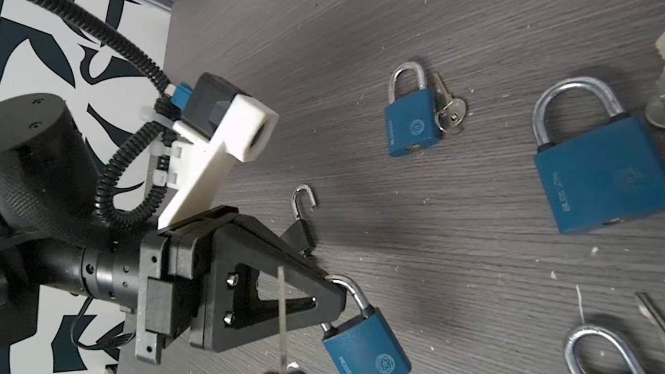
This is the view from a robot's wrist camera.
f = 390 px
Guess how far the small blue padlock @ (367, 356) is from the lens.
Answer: 21 cm
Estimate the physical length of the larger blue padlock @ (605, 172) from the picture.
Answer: 7 cm
